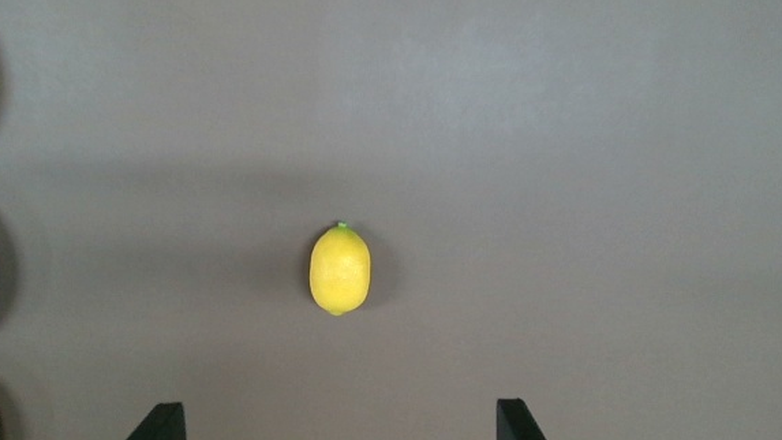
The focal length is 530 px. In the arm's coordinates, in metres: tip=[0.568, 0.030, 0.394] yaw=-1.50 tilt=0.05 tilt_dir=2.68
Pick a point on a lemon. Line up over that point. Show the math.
Lemon: pixel (341, 257)
Spot straight below the gripper: (373, 210)
Gap right in the image: about -0.030 m
Gap up in the image: about -0.037 m
Image right, in the arm's axes = (cos(yaw), sin(yaw)) = (cos(-1.50), sin(-1.50)) = (0.071, -0.997)
Image up, in the arm's axes = (-sin(yaw), cos(yaw)) = (0.997, 0.071)
Move = gap right * image right + gap up * image up = -0.030 * (0.071, -0.997) + (-0.037) * (0.997, 0.071) = (-0.039, 0.027) m
Target = tip + move = (0.568, 0.030) + (-0.039, 0.027) = (0.529, 0.057) m
Distance to move = sqrt((-0.039)^2 + 0.027^2) = 0.047 m
Lined up before moving (within 0.02 m)? 0.047 >= 0.02, so no
